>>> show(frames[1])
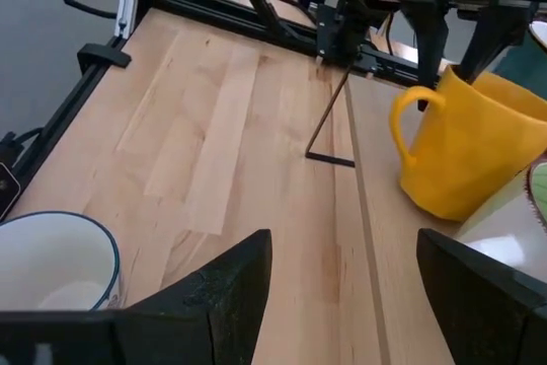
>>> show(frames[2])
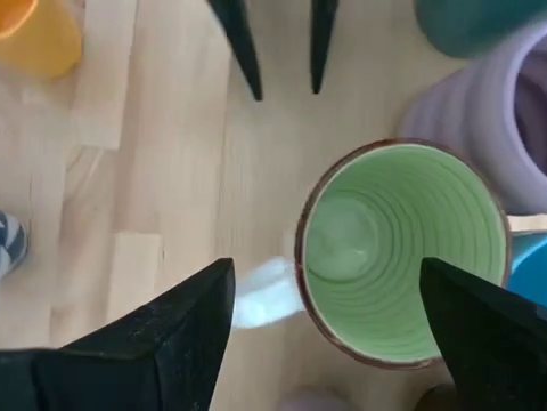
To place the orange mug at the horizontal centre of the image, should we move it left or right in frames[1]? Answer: Left
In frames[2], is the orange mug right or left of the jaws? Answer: Left
